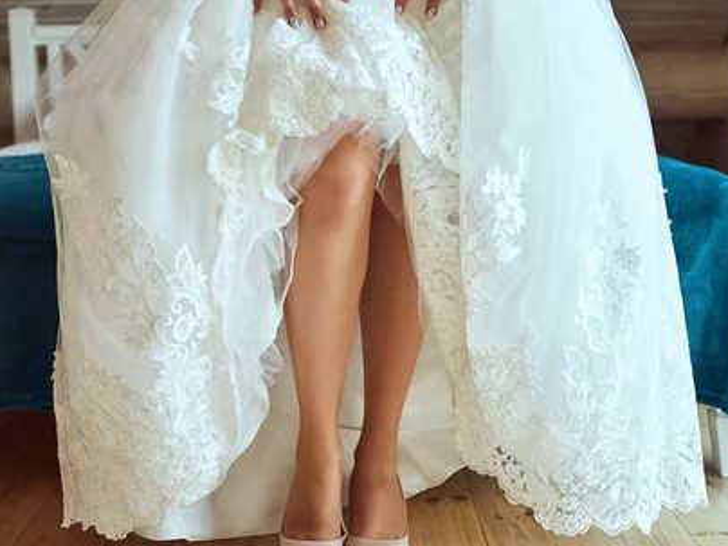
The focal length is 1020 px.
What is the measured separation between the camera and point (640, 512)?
1.11 metres

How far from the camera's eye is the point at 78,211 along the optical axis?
1099 millimetres

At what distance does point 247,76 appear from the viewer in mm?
1089

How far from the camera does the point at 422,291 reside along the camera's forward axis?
3.72ft

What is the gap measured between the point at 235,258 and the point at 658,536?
0.64 m

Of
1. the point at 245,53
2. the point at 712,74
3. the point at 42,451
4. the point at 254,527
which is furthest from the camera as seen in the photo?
the point at 712,74

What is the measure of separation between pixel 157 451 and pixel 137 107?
14.4 inches

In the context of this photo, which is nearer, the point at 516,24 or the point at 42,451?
the point at 516,24

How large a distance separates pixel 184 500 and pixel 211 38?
0.50 meters

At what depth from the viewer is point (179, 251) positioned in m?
1.06

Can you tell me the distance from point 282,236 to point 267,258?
0.03 meters

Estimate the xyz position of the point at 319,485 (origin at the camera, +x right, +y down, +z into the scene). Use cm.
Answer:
(-5, 25, 120)

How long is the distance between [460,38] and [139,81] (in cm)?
35

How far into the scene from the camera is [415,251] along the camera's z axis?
44.1 inches

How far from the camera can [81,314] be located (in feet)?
3.59

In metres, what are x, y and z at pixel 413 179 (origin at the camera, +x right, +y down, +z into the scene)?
(0.05, -0.10, 1.10)

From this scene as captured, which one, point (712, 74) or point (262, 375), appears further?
point (712, 74)

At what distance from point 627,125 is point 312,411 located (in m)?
0.48

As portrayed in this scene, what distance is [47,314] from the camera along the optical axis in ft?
4.73

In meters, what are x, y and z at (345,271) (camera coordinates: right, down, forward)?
(-0.02, 0.00, 1.13)

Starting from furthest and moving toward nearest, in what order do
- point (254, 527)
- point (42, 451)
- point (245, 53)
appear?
point (42, 451)
point (254, 527)
point (245, 53)

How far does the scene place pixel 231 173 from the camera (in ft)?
3.53

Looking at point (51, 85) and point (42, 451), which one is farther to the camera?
point (42, 451)
